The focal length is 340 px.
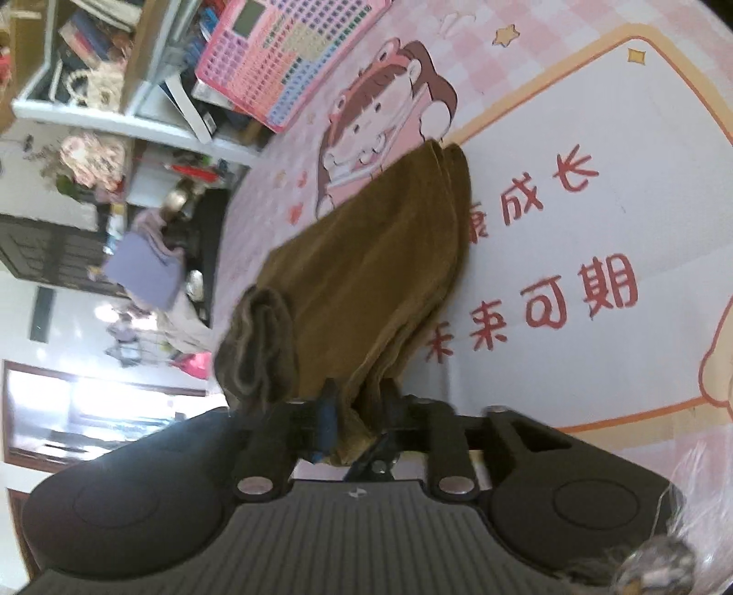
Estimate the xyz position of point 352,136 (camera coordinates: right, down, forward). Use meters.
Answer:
(-0.002, -0.184, 0.342)

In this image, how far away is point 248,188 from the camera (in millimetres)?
673

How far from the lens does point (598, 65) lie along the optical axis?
124mm

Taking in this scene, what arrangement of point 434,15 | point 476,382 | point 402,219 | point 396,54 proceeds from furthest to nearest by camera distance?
point 396,54 > point 434,15 > point 402,219 > point 476,382

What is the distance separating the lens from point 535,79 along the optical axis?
0.533 feet

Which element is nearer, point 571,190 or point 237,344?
point 571,190

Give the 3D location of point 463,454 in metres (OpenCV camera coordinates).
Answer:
(0.023, 0.032, 0.066)

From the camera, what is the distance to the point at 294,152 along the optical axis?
48.1cm

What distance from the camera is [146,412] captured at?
297.4 cm

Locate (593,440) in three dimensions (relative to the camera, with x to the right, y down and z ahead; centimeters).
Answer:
(10.8, 6.2, 11.8)

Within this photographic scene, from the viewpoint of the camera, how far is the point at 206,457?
65 millimetres

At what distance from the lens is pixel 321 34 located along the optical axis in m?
0.384

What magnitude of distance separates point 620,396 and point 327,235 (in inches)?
9.60

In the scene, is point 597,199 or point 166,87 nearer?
point 597,199

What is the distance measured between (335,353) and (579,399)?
0.171m

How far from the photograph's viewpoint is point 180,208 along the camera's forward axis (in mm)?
856

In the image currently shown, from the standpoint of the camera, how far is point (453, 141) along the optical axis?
0.220 m

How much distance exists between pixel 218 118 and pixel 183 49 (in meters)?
0.286

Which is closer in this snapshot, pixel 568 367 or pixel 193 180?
pixel 568 367

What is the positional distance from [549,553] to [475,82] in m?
0.274

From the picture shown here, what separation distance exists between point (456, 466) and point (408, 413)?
37mm

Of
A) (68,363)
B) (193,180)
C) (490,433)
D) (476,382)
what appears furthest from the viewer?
(68,363)

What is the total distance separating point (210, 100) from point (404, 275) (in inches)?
22.47
